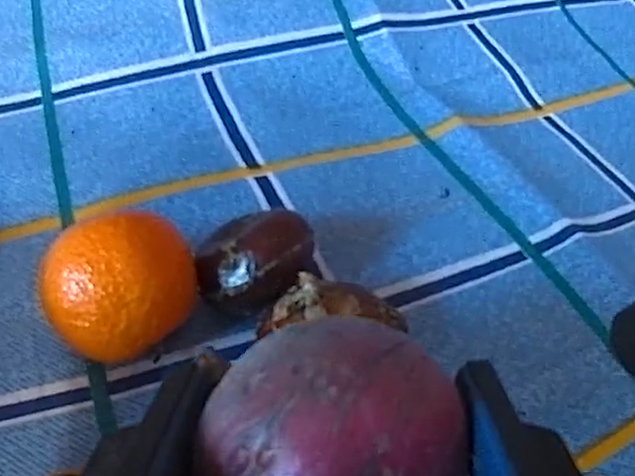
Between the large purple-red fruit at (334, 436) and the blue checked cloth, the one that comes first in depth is the large purple-red fruit.
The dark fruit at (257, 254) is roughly 3.8 cm across.
